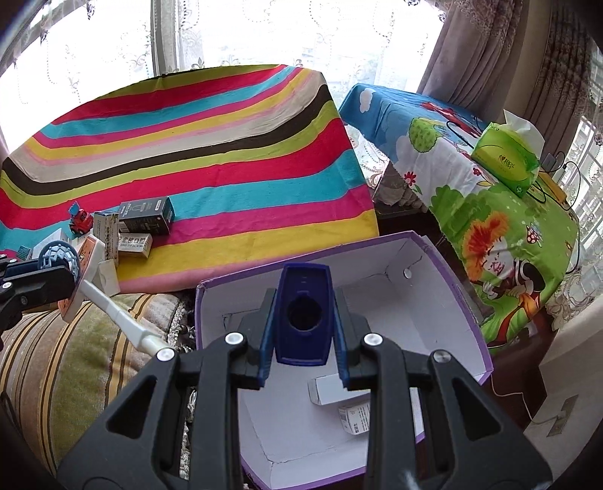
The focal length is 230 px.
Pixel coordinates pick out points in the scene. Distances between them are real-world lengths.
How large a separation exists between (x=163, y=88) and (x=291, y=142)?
47.3 cm

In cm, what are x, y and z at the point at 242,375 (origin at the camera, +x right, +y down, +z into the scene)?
(-2.1, 4.7, 6.4)

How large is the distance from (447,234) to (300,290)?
0.40 metres

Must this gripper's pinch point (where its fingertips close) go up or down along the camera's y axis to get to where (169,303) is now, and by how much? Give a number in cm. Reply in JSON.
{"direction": "down", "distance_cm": 4.3}

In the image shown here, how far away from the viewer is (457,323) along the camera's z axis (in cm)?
25.6

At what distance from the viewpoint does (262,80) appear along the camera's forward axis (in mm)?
556

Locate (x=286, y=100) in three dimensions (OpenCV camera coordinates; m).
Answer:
(-0.044, -0.306, 0.469)

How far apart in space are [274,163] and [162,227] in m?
0.23

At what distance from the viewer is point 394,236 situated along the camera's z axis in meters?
0.31

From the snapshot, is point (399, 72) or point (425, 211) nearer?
point (399, 72)

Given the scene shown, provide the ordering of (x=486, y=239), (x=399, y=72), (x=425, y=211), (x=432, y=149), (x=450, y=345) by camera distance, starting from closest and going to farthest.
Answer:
(x=450, y=345) → (x=486, y=239) → (x=432, y=149) → (x=399, y=72) → (x=425, y=211)

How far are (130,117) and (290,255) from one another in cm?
64.7

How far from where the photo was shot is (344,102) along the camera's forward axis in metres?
0.62

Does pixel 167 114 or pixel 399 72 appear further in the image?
pixel 399 72

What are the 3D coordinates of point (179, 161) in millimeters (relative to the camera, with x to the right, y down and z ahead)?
(-251, -143, 397)

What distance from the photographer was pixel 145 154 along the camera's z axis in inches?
16.27

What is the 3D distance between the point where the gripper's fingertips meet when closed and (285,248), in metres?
0.16

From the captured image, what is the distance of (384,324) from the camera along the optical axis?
0.34 m

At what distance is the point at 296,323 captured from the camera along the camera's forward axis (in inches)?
4.10

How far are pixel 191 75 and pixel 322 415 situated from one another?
851mm

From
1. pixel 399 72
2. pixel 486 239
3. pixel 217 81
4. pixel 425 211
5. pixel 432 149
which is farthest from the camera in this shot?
pixel 425 211

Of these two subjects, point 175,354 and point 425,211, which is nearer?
point 175,354

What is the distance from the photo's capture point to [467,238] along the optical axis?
1.138ft

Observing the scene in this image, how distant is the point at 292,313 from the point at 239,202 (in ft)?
0.86

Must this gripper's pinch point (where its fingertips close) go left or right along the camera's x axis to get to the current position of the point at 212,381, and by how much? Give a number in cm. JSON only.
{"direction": "left", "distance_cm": 2.9}

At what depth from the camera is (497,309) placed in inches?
11.41

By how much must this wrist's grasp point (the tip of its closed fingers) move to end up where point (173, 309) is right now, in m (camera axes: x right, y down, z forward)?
(-0.150, 0.049, 0.092)
